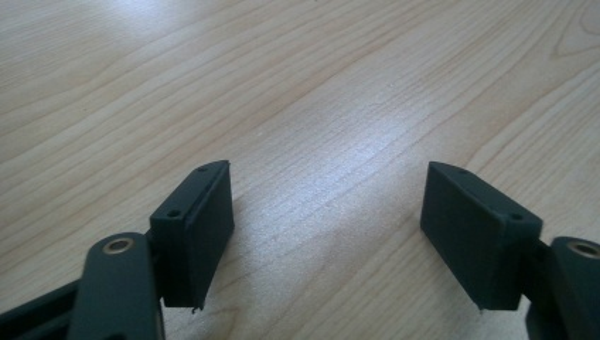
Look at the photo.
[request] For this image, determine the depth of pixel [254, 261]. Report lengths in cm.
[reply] Close to 9.9 cm.
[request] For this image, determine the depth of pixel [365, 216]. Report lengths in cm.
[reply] Close to 10.6 cm.
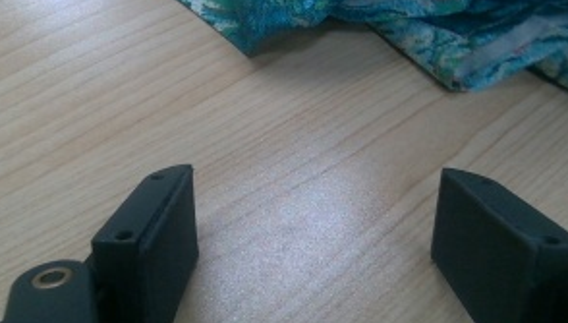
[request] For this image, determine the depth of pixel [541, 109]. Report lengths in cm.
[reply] Close to 13.8 cm.
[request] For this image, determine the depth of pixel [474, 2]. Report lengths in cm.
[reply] Close to 14.8 cm.
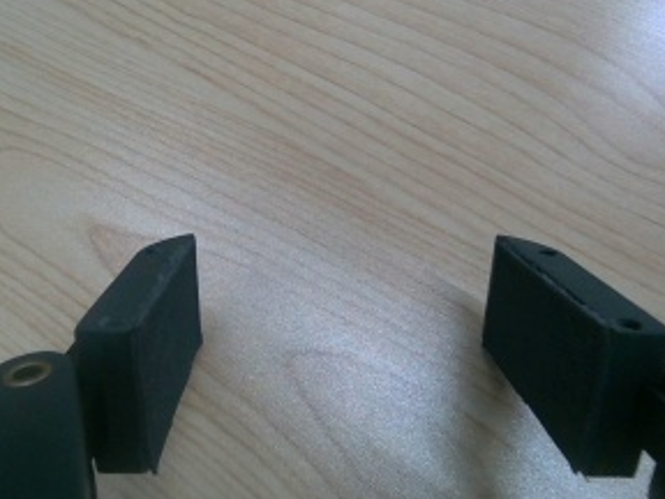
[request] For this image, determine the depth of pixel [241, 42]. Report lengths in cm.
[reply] Close to 15.2 cm.
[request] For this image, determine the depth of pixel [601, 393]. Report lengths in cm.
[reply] Close to 6.9 cm.
